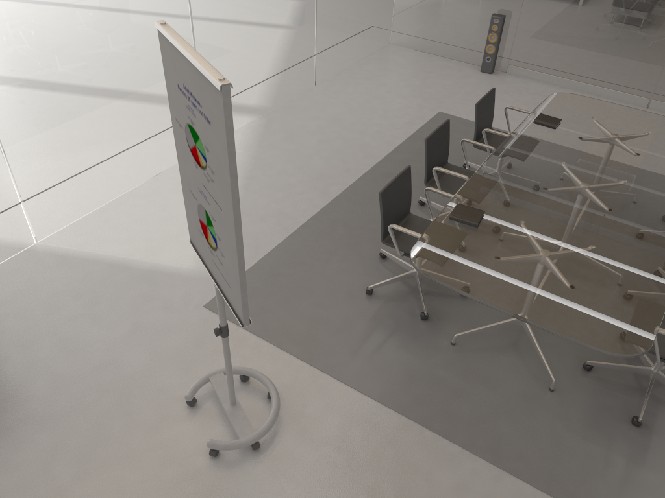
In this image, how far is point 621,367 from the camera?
3.52m

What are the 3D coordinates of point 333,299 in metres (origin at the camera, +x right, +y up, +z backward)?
(0.01, -0.35, -4.04)

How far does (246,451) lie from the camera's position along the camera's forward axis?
3099 mm

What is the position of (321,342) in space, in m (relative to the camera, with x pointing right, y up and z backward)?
(-0.07, -0.61, -3.72)

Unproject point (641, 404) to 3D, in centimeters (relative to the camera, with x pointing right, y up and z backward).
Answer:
(183, -93, -341)

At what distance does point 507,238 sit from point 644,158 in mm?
1638

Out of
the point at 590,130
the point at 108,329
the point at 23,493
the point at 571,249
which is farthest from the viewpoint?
the point at 590,130

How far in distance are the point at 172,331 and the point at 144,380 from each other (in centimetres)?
41

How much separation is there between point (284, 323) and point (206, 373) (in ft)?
2.19

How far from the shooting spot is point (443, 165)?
4662mm

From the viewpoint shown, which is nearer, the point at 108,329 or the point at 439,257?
the point at 439,257

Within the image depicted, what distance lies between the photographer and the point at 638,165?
13.8 feet

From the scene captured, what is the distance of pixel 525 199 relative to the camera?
380 cm

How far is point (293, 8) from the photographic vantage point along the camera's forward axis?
19.7 ft

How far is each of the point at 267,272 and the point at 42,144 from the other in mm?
1862

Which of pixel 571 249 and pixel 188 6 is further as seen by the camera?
pixel 188 6

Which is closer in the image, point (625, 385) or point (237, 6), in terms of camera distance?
point (625, 385)

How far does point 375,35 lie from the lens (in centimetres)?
769

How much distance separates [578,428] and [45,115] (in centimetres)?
404

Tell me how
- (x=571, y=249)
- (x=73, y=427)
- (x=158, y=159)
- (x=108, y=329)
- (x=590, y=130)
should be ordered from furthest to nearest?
1. (x=158, y=159)
2. (x=590, y=130)
3. (x=108, y=329)
4. (x=571, y=249)
5. (x=73, y=427)

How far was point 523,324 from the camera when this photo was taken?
372 cm

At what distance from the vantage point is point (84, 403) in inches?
130

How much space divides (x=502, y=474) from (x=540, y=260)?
1.20 meters
